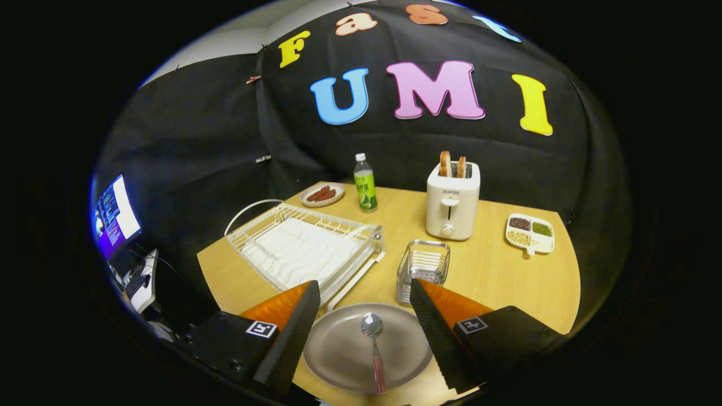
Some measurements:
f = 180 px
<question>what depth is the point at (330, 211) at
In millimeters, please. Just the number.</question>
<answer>648</answer>
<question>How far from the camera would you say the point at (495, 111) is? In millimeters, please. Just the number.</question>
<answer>446</answer>
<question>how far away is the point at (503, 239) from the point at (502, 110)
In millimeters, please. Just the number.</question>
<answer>529</answer>
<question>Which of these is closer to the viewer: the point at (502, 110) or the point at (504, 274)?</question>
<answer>point at (504, 274)</answer>
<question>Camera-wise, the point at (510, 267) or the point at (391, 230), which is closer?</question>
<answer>point at (510, 267)</answer>
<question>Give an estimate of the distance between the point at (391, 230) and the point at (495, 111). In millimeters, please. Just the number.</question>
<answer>620</answer>
